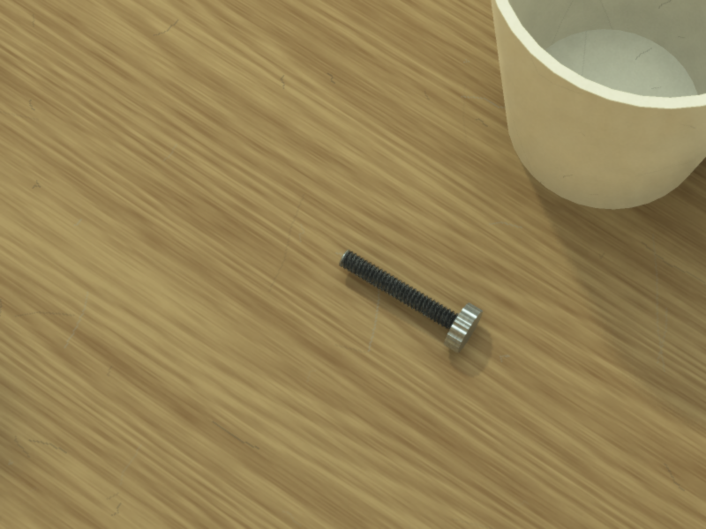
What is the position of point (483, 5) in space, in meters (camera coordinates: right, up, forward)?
(0.041, 0.082, 0.551)

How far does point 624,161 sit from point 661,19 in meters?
0.07

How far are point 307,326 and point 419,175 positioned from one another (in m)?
0.06

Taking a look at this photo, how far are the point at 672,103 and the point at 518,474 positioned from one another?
124 mm

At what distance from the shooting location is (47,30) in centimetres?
54.8

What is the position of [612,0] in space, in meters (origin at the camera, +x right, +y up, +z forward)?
(0.079, 0.081, 0.531)

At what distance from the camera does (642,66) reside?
21.22 inches

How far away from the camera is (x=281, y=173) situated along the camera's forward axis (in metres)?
0.53

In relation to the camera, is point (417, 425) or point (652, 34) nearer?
point (417, 425)

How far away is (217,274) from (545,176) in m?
0.10

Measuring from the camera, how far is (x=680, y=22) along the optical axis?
1.728 ft

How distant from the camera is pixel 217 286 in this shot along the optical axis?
0.52 m

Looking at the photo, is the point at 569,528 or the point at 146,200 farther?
the point at 146,200

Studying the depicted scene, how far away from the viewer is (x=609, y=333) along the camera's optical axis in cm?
51.2

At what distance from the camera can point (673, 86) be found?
1.760 feet

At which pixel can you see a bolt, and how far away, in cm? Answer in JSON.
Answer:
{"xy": [417, 301], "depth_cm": 50.7}

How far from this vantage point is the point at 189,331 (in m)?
0.51
